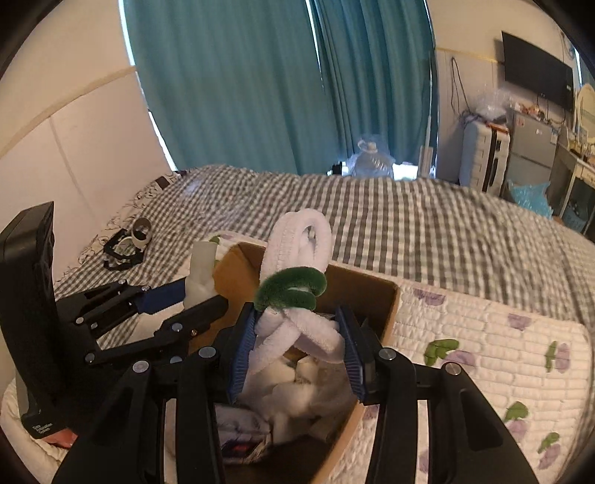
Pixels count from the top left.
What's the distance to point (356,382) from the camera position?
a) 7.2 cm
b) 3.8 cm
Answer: a) 7.2 cm
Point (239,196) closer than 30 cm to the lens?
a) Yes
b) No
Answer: b) No
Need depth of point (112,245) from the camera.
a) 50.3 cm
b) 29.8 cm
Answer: a) 50.3 cm
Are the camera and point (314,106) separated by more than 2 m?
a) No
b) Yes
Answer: a) No
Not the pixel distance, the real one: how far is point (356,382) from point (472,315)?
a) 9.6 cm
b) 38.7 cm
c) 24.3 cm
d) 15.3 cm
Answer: c) 24.3 cm
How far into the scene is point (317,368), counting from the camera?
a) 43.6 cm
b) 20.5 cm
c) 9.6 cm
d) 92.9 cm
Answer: b) 20.5 cm
